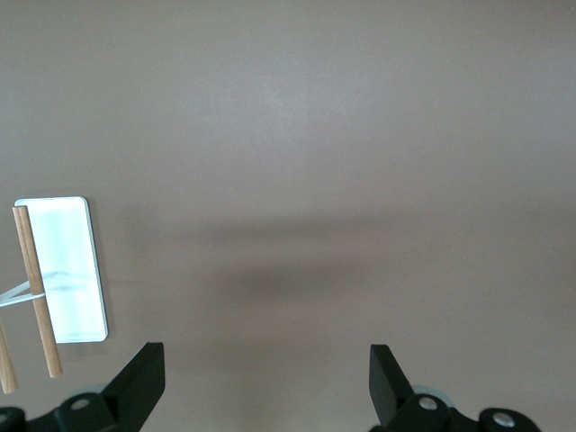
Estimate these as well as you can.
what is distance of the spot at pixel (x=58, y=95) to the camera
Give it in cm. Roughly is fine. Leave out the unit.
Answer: 51
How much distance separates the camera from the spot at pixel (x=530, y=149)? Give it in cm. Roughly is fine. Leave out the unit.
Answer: 53
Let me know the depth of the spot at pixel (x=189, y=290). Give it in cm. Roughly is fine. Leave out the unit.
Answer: 57
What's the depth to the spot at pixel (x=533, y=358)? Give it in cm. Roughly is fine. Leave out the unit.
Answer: 60
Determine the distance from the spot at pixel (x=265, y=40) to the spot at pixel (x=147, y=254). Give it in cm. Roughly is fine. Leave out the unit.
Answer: 37
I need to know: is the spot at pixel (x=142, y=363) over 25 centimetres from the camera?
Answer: no
